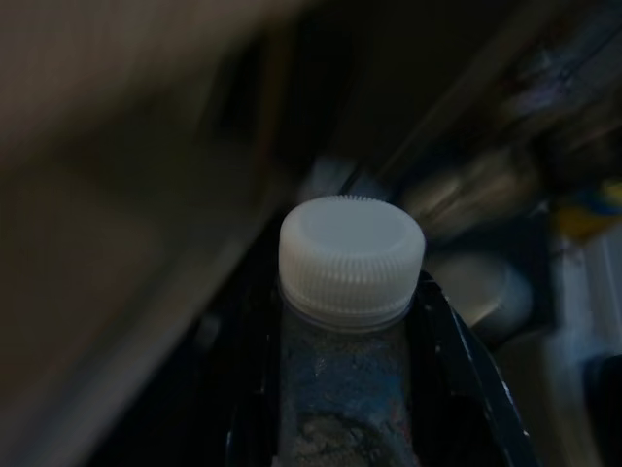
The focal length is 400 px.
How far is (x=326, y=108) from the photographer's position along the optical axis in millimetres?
872

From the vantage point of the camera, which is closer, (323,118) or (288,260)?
(288,260)

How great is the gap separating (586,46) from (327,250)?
107.9cm

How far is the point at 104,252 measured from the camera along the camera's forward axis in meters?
0.876

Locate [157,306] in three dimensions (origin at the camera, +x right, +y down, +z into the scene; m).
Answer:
(-0.348, 0.165, 0.881)

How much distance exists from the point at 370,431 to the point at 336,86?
2.785 feet

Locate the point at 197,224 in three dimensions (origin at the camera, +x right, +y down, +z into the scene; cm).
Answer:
(-30.5, -2.2, 103.6)

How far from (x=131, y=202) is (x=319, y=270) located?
99.9cm

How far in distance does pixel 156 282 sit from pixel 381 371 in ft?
2.983

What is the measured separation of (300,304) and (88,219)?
3.138 ft

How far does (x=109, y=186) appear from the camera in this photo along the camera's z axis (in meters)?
0.945

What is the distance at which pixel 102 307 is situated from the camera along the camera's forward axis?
83.8 centimetres

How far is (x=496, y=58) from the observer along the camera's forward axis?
0.845 meters

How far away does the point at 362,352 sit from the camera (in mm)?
76

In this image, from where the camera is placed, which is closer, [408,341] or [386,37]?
[408,341]

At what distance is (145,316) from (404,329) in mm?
891

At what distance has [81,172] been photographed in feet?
2.997

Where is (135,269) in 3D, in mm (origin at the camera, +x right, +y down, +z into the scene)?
(-403, 84, 892)

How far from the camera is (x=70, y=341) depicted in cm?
80.3

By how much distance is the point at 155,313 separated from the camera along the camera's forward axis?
0.873 m
